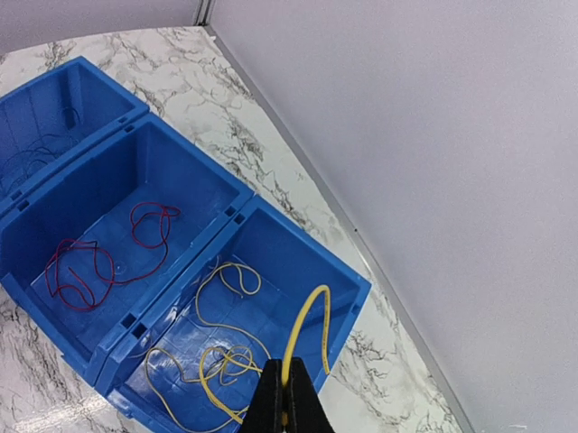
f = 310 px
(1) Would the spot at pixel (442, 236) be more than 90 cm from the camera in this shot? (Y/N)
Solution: N
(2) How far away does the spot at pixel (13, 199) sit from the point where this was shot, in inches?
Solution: 8.0 in
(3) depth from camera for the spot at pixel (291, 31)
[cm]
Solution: 48.3 cm
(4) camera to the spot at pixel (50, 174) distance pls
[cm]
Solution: 22.8 cm
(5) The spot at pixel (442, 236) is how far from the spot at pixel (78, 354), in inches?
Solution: 17.3 in
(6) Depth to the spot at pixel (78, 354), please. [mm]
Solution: 217 mm
